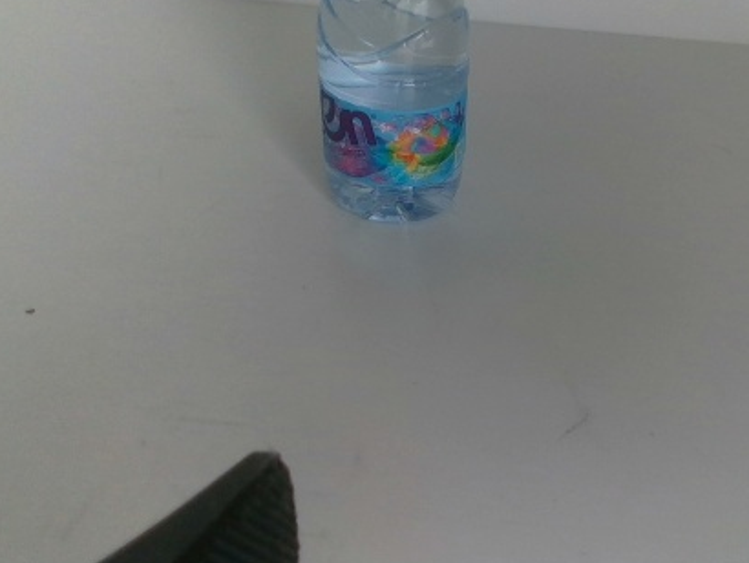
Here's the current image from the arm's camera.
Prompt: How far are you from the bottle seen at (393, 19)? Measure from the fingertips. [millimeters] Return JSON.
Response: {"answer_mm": 253}

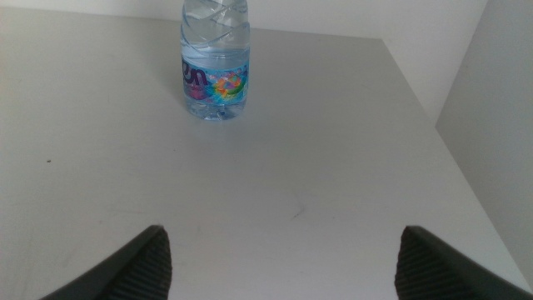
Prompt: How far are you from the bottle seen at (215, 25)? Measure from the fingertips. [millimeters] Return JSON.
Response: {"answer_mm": 253}

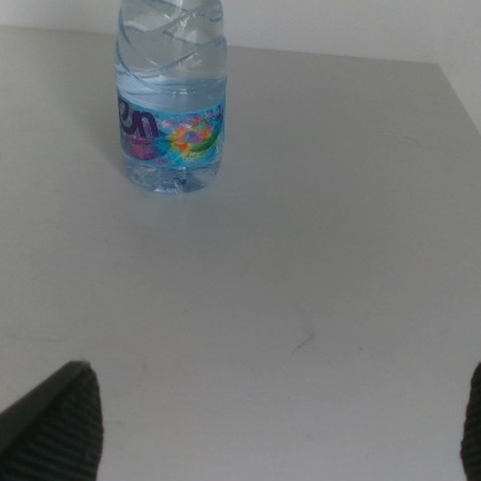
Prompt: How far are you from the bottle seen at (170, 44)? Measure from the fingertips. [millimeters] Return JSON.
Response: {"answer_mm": 253}

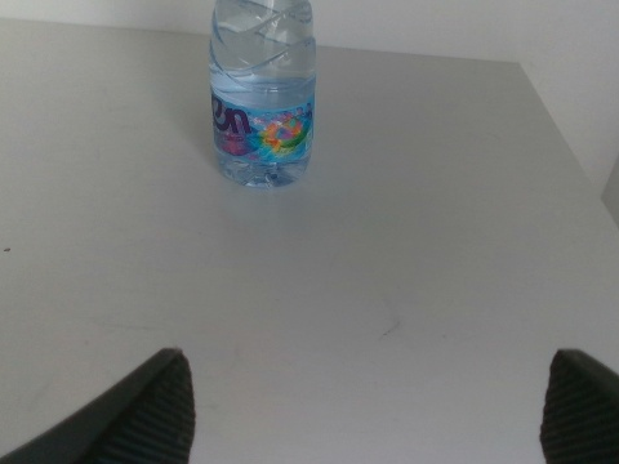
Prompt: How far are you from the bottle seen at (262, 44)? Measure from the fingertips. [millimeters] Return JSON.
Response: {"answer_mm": 254}

